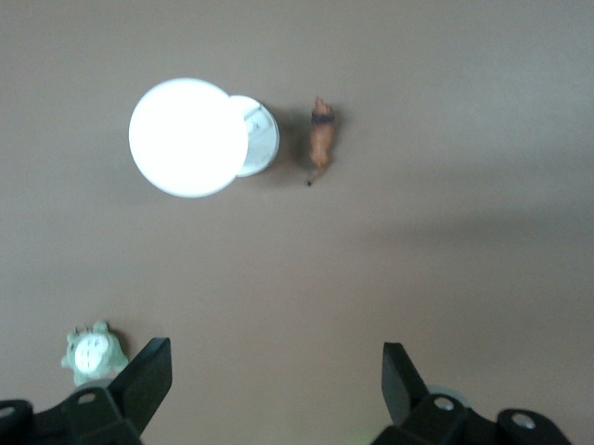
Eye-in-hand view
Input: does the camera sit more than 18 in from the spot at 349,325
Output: Yes
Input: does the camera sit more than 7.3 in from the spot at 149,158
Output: Yes
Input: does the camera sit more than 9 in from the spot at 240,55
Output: Yes
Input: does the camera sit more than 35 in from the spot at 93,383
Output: No
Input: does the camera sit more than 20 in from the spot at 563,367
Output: Yes
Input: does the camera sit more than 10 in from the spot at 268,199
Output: Yes
